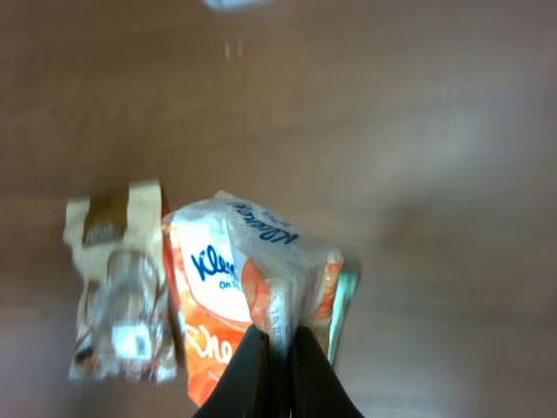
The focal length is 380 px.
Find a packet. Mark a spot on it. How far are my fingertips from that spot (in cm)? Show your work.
Where the fingertips would meet: at (284, 345), depth ≈ 9.5 cm
Packet: at (124, 347), depth ≈ 43.5 cm
Forward = object depth − fingertip depth = 43.5 − 9.5 = 34.0 cm
Right of the fingertips ≈ -18.7 cm
Down from the fingertips ≈ 12.8 cm
Straight-line distance = √(forward² + right² + down²) = √(34.0² + (-18.7)² + 12.8²) = 40.9 cm
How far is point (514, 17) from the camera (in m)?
0.32
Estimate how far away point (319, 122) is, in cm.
38.2
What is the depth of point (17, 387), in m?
0.55
